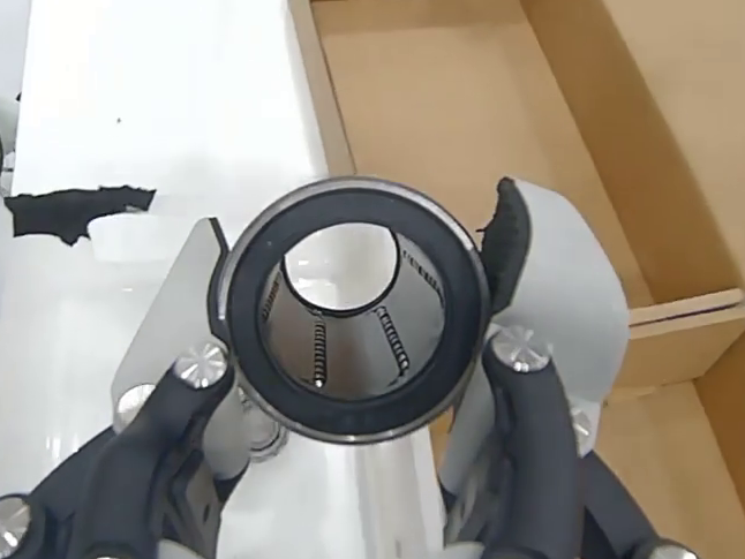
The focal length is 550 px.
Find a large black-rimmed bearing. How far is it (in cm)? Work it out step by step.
Location: (351, 397)
Endpoints: (307, 187), (404, 431)
Size in pixels = √((404 − 307)² + (431 − 187)²) = 263 px
Physical size ≈ 5.1 cm
Depth = focal length × physical size ÷ size in pixels = 550 × 5.1 ÷ 263 = 10.7 cm
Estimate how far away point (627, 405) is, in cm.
33.3
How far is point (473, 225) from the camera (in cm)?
37.4
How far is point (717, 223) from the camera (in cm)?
31.9
